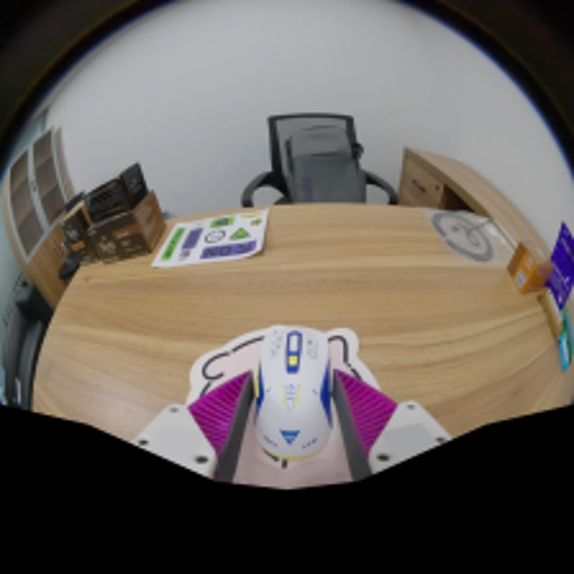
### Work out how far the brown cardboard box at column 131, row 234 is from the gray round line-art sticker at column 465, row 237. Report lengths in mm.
It comes to 646 mm.

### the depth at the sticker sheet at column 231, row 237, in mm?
Depth: 370 mm.

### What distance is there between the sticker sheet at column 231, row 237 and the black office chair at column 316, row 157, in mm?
686 mm or so.

